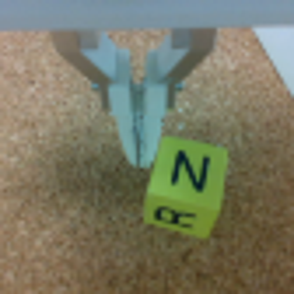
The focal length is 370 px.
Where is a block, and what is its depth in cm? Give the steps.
Position in the image: (187, 190)
Edge pixels: (176, 228), (199, 140)
Span in the image = sqrt((199 - 176)**2 + (228 - 140)**2) = 91 px
Actual span ~ 4.5 cm
Distance = focal length * actual span / span in the image = 370 * 4.5 / 91 = 18.3 cm
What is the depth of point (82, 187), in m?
0.203
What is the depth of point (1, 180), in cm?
20.3
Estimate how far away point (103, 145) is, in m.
0.221
